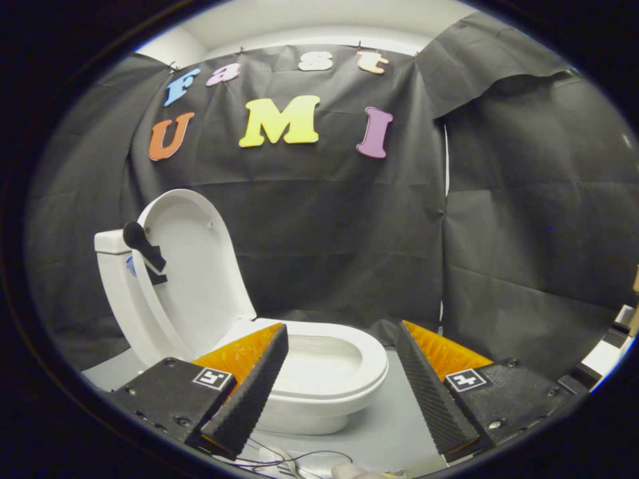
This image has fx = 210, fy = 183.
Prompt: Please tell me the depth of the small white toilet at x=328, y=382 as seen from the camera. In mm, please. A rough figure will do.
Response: 307 mm.

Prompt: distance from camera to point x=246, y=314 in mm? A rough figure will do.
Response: 643 mm.

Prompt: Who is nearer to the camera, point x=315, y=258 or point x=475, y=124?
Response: Point x=475, y=124.

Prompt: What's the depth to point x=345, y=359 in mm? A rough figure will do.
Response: 478 mm.

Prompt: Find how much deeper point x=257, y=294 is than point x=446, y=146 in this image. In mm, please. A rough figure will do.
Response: 289 mm.

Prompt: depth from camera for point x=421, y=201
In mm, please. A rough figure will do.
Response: 931 mm.

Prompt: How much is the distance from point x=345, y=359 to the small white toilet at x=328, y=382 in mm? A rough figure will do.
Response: 190 mm.

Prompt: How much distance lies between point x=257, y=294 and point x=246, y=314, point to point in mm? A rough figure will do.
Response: 467 mm.

